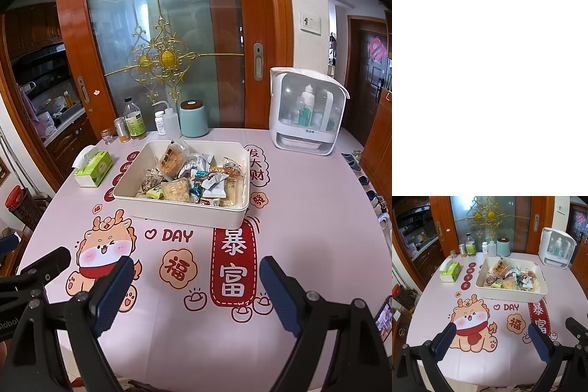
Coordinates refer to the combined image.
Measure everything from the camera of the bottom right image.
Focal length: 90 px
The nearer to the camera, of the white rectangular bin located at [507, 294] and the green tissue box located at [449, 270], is the white rectangular bin.
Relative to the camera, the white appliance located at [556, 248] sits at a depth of 19.3 inches.
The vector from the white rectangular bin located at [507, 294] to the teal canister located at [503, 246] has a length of 16.6 inches.
